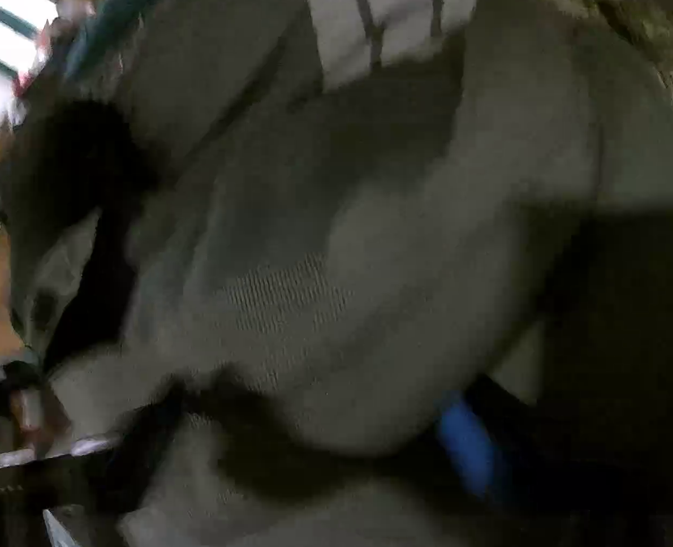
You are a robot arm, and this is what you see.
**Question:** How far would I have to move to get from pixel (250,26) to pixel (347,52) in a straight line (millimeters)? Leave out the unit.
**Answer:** 126

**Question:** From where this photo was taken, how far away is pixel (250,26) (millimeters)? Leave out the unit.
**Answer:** 290

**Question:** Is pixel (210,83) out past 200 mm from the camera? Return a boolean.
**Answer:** true

